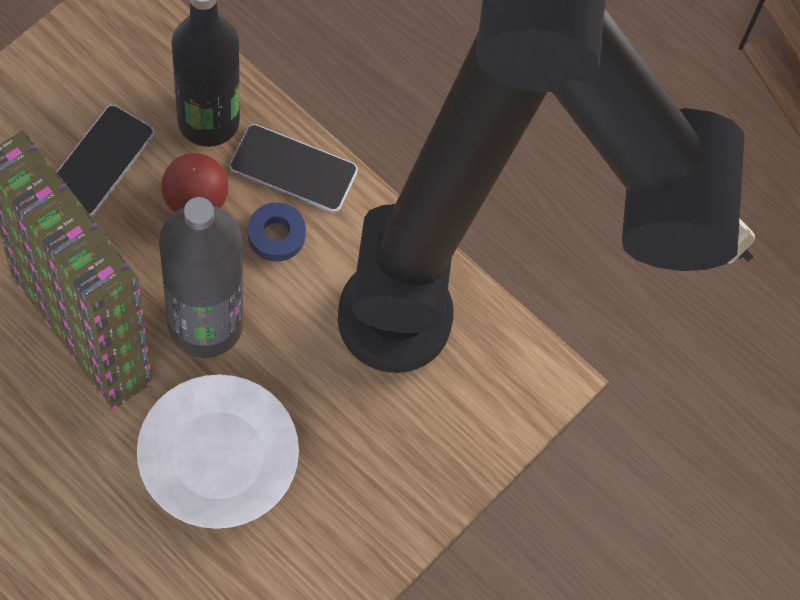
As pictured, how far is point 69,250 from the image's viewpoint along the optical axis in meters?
2.016

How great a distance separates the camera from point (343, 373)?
232.3 centimetres

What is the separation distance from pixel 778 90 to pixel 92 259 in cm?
182.8

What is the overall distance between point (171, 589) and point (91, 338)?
0.305 m

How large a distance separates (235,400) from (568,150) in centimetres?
131.9

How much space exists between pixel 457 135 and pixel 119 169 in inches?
26.63

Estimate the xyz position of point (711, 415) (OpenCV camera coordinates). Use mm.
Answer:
(512, 190, 3293)

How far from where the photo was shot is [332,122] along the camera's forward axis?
345.0 cm

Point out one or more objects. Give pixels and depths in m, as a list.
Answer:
- box (72,273): 2.007 m
- plate (217,451): 2.273 m

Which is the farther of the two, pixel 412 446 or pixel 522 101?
pixel 412 446

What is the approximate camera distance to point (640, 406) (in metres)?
3.290

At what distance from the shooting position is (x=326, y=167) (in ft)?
7.918

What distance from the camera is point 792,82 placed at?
3.533 meters

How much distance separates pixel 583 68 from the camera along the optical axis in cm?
165.0

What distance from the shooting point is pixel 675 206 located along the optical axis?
1720mm

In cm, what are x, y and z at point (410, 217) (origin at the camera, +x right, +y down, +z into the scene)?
(1.1, -8.3, 202.4)

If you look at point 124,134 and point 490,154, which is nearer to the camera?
point 490,154
